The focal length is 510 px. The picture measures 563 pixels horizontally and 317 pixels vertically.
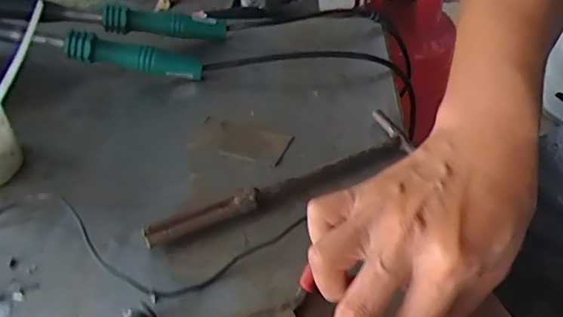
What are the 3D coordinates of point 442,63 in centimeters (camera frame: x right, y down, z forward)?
(42.1, -24.8, 132.0)

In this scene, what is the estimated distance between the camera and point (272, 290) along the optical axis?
12.85 inches

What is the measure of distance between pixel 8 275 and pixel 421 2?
1.132 metres

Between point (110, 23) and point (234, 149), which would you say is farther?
point (110, 23)

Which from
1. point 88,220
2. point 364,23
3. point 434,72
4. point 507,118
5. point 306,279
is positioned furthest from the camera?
point 434,72

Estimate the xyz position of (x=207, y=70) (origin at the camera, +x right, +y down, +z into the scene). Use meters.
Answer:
(-0.072, -0.087, 0.497)

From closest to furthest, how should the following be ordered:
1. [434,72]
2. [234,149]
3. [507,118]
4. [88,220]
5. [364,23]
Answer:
1. [507,118]
2. [88,220]
3. [234,149]
4. [364,23]
5. [434,72]

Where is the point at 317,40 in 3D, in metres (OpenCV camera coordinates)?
(0.039, -0.130, 0.555)

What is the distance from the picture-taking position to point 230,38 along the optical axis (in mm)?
547

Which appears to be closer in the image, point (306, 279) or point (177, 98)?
point (306, 279)

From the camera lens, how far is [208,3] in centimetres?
100.6

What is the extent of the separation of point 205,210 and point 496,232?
19.6 cm

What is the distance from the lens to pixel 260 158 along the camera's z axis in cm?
41.7

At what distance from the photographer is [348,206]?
0.290 meters

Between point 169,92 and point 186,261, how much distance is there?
0.213 meters

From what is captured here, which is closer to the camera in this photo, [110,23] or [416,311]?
[416,311]

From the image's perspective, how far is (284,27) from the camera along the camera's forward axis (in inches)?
21.66

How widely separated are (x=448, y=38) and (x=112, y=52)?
1028 mm

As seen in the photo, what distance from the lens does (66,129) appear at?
1.478 ft

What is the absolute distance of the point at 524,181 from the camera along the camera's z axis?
27.7 cm

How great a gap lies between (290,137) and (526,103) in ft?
0.646

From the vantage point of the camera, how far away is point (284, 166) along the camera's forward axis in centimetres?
41.8

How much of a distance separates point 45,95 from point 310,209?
0.310 metres
